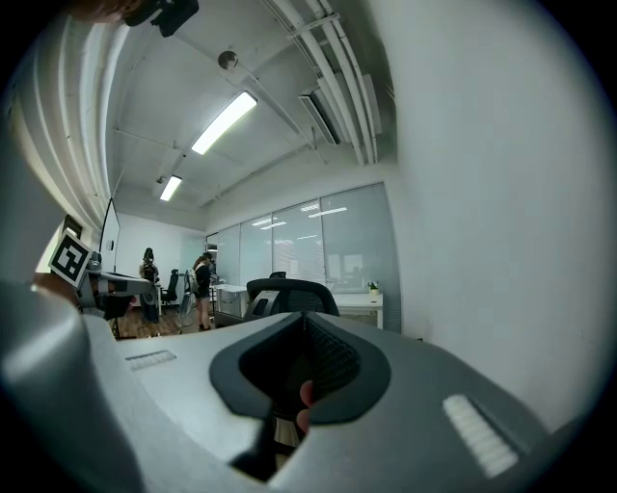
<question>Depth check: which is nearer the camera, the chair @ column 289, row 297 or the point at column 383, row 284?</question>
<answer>chair @ column 289, row 297</answer>
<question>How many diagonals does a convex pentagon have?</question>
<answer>Five</answer>
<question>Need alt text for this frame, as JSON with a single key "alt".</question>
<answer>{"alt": "Fisheye view of an office with glass partitions, exposed ceiling pipes and two people standing in the background"}</answer>
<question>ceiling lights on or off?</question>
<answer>On</answer>
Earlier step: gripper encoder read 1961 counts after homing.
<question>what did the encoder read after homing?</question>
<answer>1961 counts</answer>
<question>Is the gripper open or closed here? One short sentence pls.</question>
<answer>It looks closed, with the black finger tips meeting.</answer>
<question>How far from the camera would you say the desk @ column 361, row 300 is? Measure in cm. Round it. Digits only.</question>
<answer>151</answer>
